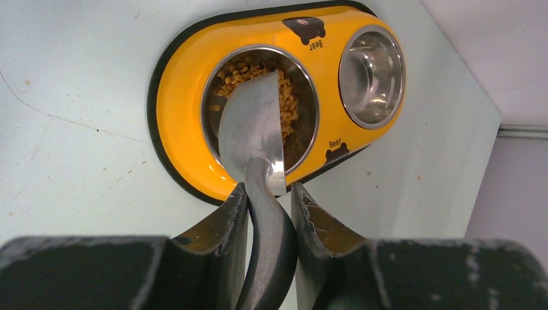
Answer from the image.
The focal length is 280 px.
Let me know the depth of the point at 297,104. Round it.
32 centimeters
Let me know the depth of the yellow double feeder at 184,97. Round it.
25 centimeters
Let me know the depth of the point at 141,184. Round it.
27 centimeters
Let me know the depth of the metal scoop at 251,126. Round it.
16 centimeters
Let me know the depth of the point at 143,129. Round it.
27 centimeters
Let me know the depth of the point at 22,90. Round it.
22 centimeters
